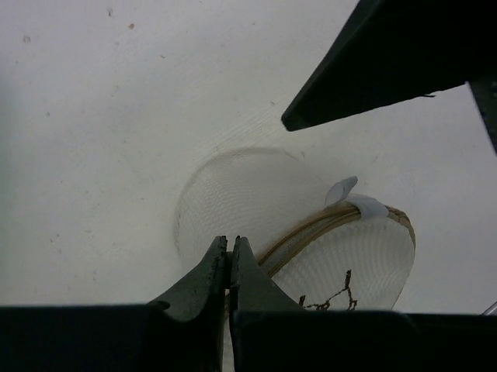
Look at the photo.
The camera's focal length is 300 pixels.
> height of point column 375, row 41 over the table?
23.1 cm
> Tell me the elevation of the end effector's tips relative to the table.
17.7 cm
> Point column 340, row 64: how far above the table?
22.1 cm
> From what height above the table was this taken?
32.6 cm
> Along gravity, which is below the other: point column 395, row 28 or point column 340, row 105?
Point column 340, row 105
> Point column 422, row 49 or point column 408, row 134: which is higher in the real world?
Point column 422, row 49
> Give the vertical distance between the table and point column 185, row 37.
0.0 cm
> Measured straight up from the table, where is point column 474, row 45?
23.2 cm
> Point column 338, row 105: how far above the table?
20.0 cm
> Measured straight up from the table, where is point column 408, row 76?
21.8 cm
